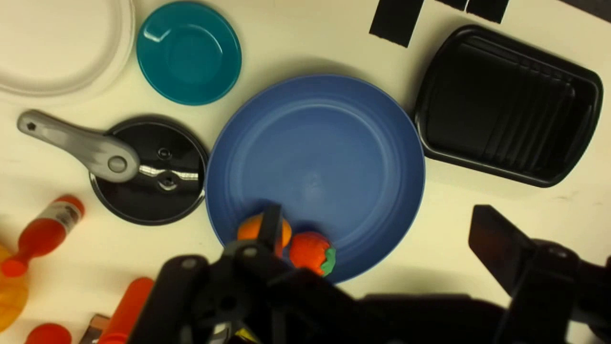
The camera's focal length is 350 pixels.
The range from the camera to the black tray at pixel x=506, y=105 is 0.446 m.
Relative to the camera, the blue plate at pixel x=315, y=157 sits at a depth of 0.411 m.
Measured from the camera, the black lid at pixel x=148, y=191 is 0.376 m away.
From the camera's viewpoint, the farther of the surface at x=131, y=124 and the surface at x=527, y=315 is the surface at x=131, y=124.
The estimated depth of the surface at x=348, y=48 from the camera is 0.392 m.
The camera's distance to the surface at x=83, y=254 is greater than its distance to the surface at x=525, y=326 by 0.313 m.
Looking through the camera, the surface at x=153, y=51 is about 0.345 m away.
